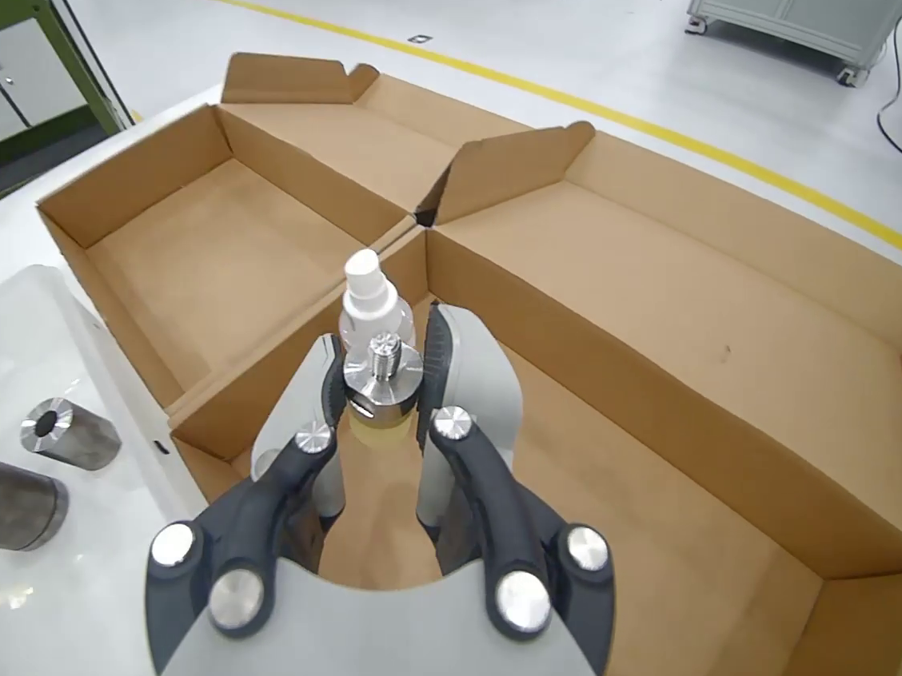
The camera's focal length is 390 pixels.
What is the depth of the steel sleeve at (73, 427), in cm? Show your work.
Real span ≈ 4.0 cm
Endpoints: (62, 462), (80, 406)
Span in the image = √((80 - 62)² + (462 - 406)²) = 59 px
Distance from the camera = focal length · real span / span in the image = 390 · 4.0 / 59 = 26.4 cm
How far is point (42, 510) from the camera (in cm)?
24.4
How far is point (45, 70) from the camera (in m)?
1.424
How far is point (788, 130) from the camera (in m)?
1.345
